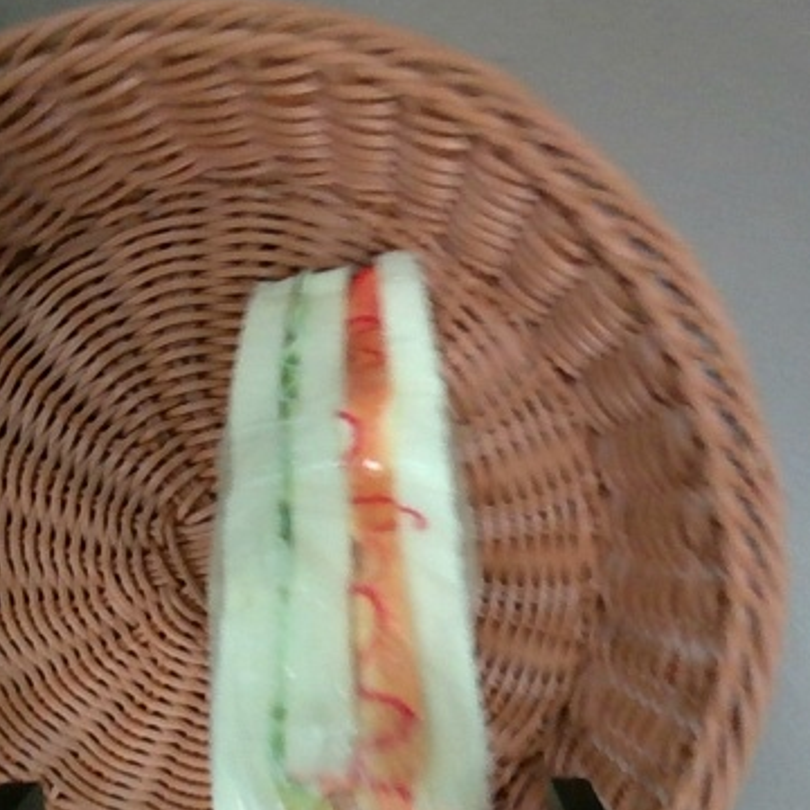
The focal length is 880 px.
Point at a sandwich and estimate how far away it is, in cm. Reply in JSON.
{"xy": [349, 570], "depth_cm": 21.0}
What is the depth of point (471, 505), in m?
0.26
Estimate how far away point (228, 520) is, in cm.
21.9
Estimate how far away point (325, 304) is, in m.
0.23
